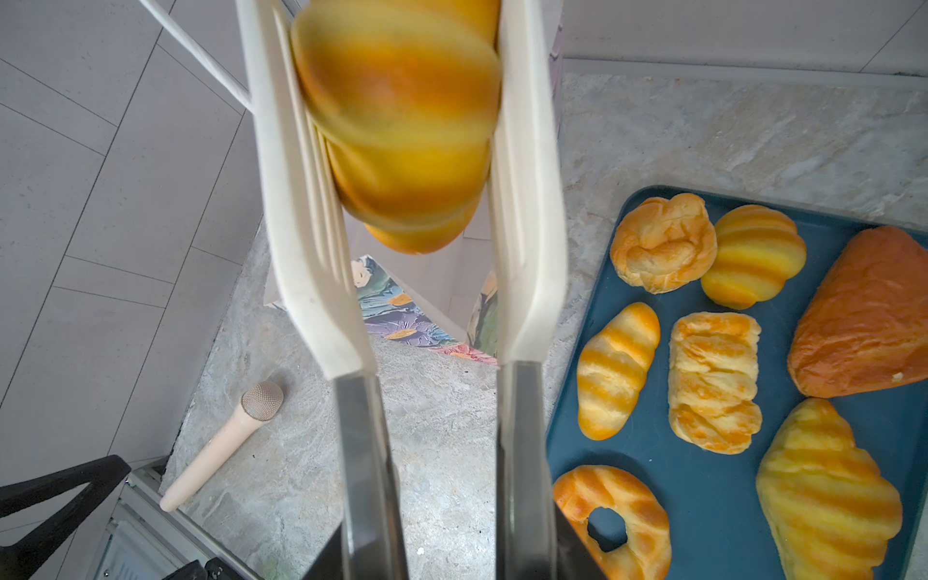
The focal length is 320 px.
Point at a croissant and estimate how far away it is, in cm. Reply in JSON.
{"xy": [616, 355], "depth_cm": 30.5}
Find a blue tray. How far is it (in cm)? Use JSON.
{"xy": [701, 484], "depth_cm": 30.0}
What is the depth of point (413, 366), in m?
0.409
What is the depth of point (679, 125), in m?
0.361
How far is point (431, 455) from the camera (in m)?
0.384
